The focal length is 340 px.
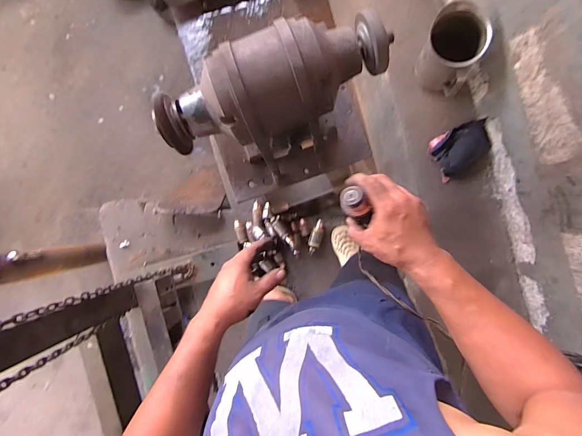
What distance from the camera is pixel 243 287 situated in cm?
51.7

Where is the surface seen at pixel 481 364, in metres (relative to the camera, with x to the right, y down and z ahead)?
(0.229, 0.177, 0.411)

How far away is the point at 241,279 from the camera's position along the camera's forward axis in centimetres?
52.2

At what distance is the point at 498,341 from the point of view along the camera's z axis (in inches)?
15.74

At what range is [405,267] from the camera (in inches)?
18.23

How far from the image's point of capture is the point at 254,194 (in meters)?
0.744

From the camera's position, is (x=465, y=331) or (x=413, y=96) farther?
(x=413, y=96)

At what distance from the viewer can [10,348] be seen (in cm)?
57.8

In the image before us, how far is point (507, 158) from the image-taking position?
0.843 m

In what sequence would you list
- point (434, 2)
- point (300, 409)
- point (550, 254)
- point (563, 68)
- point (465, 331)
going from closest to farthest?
point (300, 409) < point (465, 331) < point (563, 68) < point (550, 254) < point (434, 2)

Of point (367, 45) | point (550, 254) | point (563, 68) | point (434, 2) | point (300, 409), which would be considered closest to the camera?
point (300, 409)

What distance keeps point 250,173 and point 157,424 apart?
47.8cm

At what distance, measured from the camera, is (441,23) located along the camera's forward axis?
0.741 m

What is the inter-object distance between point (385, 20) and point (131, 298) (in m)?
1.087

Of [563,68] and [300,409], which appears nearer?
[300,409]

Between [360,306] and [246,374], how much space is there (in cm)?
29.1

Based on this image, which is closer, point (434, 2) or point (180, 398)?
point (180, 398)

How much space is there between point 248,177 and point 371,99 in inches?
29.39

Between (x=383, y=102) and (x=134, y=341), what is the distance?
1487 millimetres

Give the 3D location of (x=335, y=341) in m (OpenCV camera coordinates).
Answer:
(0.050, 0.142, 0.389)

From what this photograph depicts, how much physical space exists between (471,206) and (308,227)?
0.675 m

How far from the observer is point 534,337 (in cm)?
39.9

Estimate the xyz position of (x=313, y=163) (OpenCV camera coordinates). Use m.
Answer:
(0.047, -0.116, 0.723)
